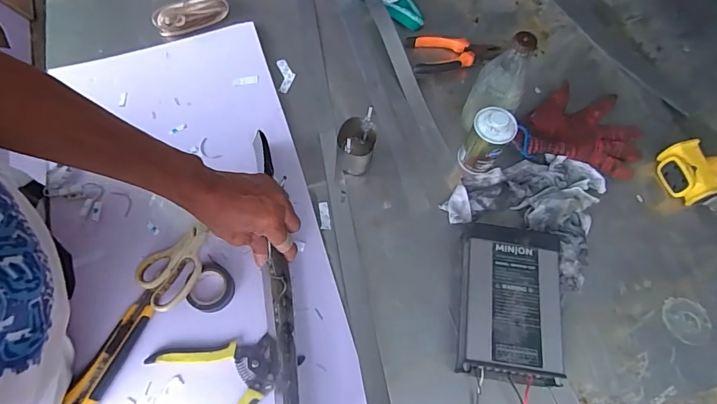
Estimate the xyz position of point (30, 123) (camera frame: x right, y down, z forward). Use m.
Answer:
(-0.273, -0.066, 0.356)

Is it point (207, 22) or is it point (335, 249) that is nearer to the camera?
point (335, 249)

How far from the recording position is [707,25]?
74.6cm

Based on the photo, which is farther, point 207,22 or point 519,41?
point 207,22

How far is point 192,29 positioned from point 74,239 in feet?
1.215

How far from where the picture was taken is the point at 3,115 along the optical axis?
34.5 centimetres

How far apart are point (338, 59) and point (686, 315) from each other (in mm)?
618

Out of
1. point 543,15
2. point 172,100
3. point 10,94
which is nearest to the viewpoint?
point 10,94

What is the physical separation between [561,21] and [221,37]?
574mm

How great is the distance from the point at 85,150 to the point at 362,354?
13.94 inches

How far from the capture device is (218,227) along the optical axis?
44.2cm

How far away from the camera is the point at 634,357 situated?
527 mm

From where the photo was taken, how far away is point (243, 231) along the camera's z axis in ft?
1.467

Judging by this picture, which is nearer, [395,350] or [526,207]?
[395,350]

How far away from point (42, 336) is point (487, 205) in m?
0.507

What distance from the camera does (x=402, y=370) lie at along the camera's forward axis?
519 millimetres

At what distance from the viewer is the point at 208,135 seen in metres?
0.615

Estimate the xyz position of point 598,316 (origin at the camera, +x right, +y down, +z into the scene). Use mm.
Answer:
(306, 146, 544)

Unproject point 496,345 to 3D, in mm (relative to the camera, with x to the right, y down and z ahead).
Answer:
(154, 160, 476)

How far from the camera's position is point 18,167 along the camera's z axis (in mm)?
546

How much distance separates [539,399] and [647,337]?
0.548ft

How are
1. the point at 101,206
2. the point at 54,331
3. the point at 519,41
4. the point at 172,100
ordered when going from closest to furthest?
the point at 54,331, the point at 519,41, the point at 101,206, the point at 172,100

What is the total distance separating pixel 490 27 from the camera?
0.722 metres
